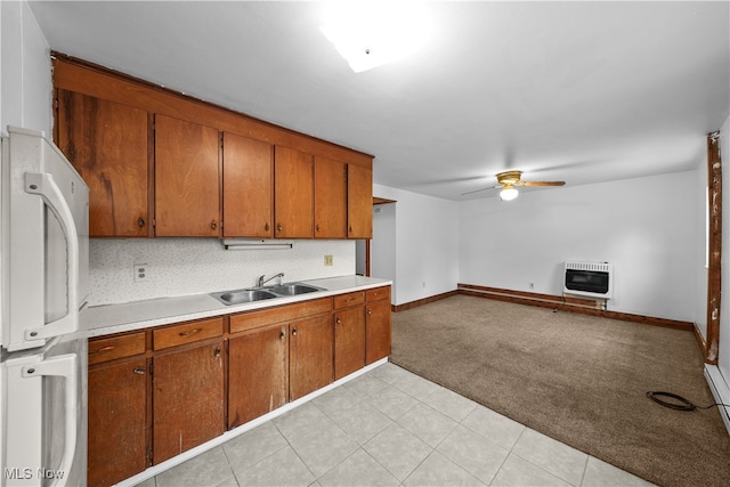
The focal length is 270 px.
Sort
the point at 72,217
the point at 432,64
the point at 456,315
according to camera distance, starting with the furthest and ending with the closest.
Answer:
the point at 456,315 > the point at 432,64 > the point at 72,217

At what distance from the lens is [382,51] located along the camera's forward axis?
1458 millimetres

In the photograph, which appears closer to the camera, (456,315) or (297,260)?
(297,260)

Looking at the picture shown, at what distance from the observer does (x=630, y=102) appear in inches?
79.8

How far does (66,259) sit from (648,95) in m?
3.37

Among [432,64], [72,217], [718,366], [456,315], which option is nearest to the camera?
[72,217]

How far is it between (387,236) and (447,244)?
1992mm

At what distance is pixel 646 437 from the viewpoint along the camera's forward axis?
194 cm

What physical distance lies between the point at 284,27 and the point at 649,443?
11.3 feet

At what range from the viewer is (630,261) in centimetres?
461

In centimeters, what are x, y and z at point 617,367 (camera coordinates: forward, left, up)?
(298, -277, -136)

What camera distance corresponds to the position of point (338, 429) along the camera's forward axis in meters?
2.03

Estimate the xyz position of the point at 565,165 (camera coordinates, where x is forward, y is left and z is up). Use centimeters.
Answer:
(372, -274, 106)

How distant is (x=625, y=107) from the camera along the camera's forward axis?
6.94 feet

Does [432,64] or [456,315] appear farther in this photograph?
[456,315]

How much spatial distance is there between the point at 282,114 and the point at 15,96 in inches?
56.9

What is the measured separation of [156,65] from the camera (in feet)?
5.38

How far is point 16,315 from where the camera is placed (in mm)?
735

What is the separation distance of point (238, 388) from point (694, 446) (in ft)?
10.4

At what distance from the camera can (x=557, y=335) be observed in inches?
155

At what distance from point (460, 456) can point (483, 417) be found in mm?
497

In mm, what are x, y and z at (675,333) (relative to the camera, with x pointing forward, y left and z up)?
(3990, -4564, -1323)

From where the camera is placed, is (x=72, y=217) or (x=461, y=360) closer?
(x=72, y=217)
